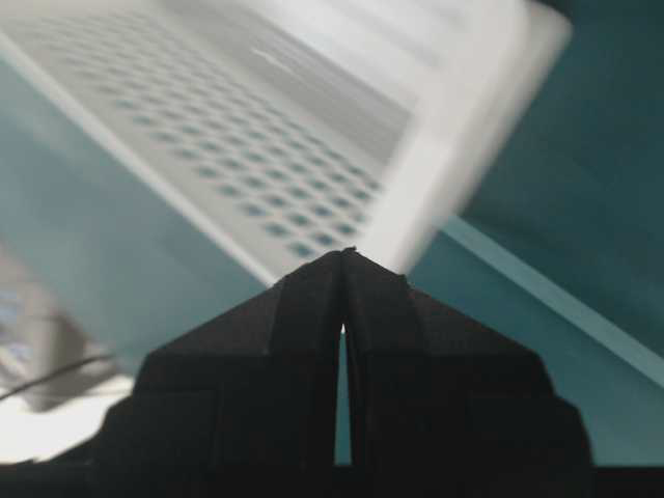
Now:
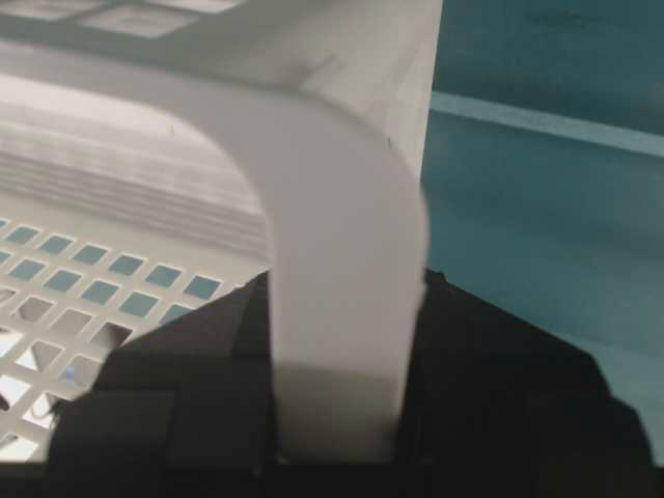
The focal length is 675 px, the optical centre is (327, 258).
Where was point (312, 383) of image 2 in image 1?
out of view
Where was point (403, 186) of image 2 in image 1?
moved
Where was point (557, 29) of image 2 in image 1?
[520, 168]
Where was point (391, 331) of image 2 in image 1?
out of view
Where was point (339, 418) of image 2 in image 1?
out of view
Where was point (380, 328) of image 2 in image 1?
out of view
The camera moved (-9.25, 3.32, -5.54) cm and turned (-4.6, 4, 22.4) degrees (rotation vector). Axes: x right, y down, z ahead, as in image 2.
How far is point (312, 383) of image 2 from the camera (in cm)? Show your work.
In image 1: out of view, so can't triangulate
Depth by eye ≈ 9.4 cm
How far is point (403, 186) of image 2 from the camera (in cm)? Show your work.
In image 1: it moved, so can't triangulate
Depth by eye ≈ 7.8 cm
